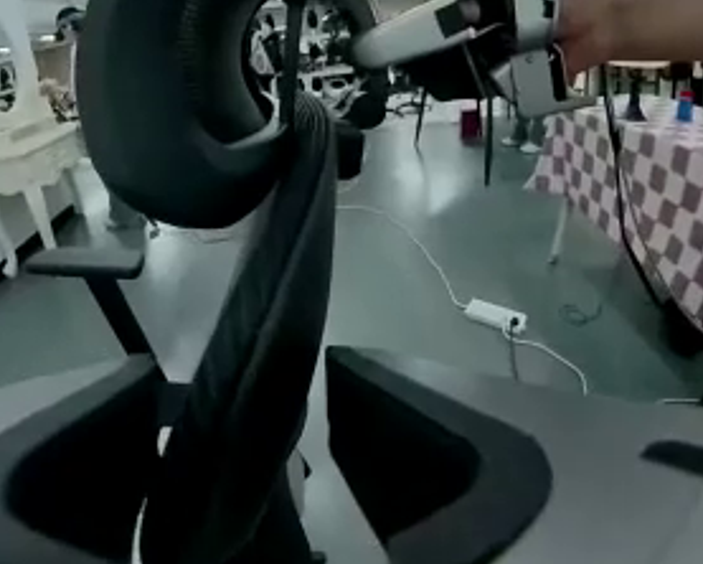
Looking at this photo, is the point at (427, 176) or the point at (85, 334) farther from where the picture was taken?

the point at (427, 176)

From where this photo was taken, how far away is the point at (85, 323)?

1.56 m

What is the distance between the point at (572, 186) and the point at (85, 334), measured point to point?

2.25 m

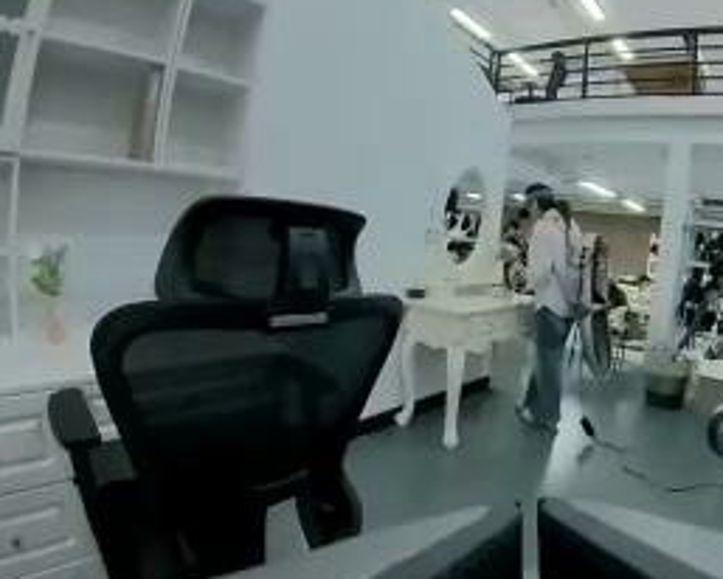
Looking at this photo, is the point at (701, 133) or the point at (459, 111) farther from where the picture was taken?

the point at (701, 133)

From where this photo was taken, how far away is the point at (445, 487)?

1.87 m

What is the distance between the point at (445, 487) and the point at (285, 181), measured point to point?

1.51 m

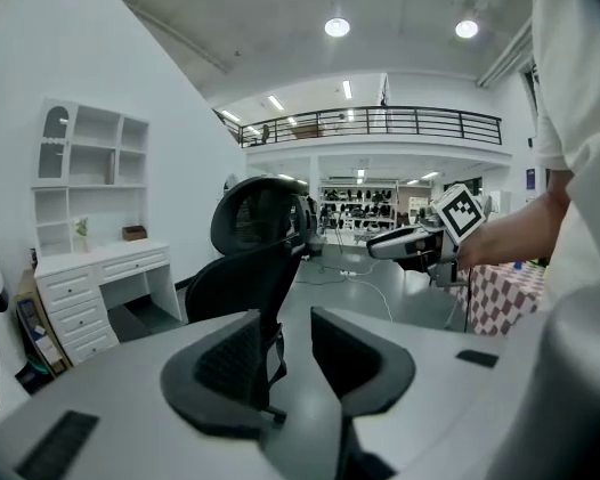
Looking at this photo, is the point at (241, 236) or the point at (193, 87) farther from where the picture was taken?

the point at (193, 87)

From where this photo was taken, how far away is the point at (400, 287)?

2.27 m

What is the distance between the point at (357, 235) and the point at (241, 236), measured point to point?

4.84 m

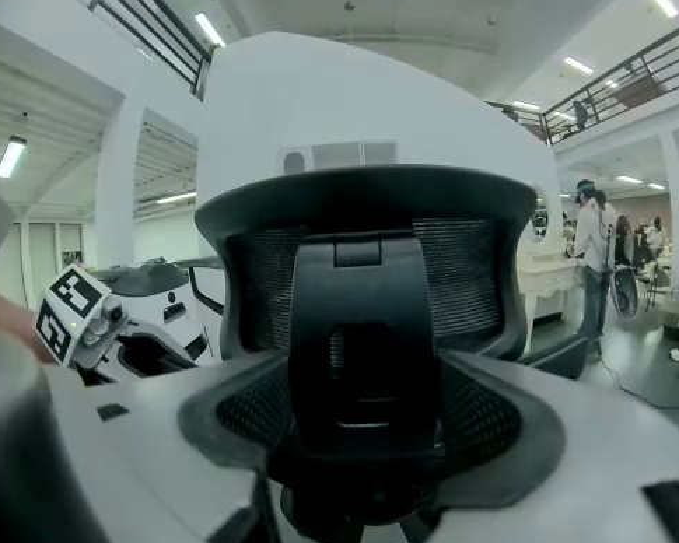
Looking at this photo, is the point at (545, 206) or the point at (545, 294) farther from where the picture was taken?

the point at (545, 206)

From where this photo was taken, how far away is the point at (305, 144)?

1.55 m

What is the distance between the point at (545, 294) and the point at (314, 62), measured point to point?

3.13 m

